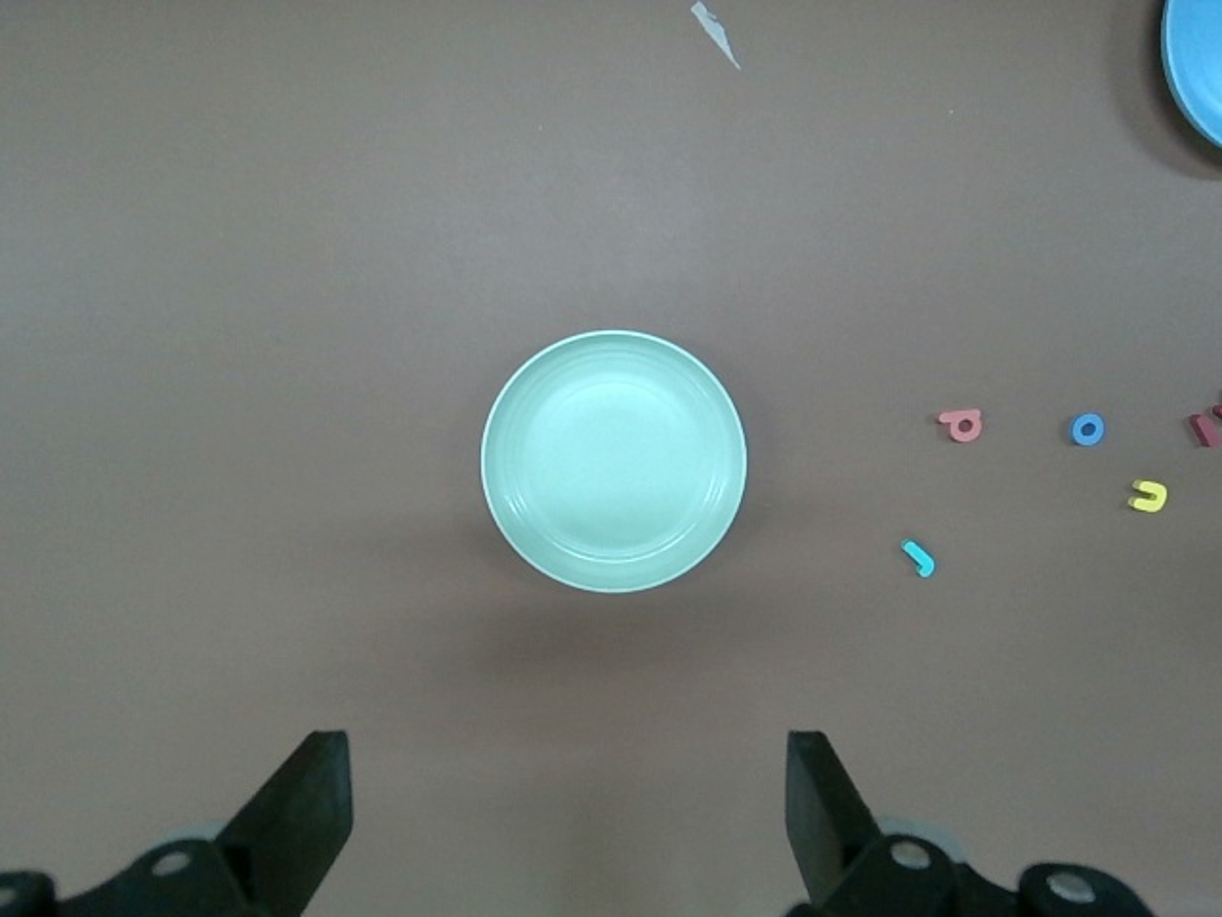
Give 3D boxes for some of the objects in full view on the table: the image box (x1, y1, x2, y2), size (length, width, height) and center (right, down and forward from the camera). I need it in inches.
- mint green plate: [481, 331, 747, 592], [7.6, 7.6, 0.9], [0.1, 0.1, 22.3] in

